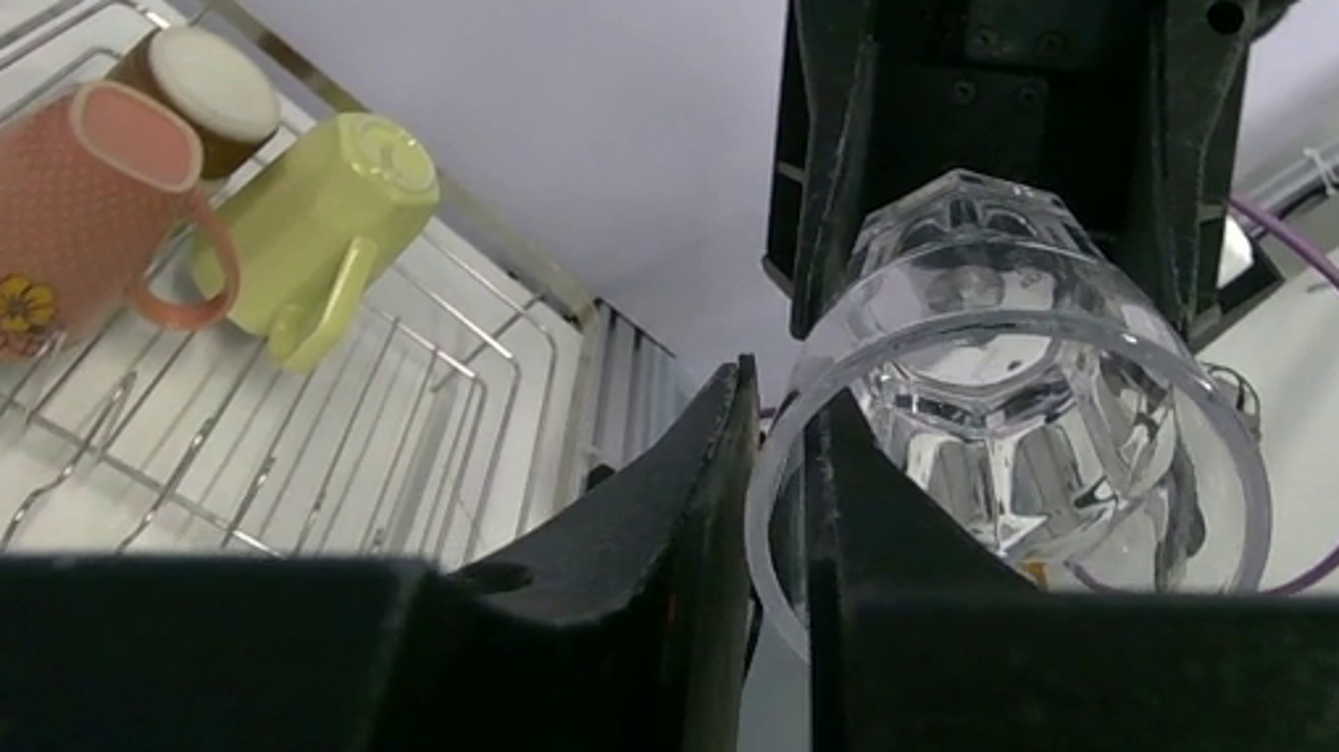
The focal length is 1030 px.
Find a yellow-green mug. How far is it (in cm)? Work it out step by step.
Pixel: (330, 232)
Edges: (240, 327), (393, 123)
Span in pixels = √((393 - 240)² + (327 - 123)²) = 255 px
Real span ≈ 12.8 cm
Depth = focal length × real span / span in pixels = 1030 × 12.8 / 255 = 51.7 cm
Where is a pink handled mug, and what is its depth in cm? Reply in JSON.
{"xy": [90, 190], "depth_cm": 38.2}
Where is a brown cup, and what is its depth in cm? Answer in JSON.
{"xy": [209, 82], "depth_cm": 48.4}
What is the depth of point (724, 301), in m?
0.904
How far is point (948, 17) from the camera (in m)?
0.238
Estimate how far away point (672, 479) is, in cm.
10.8
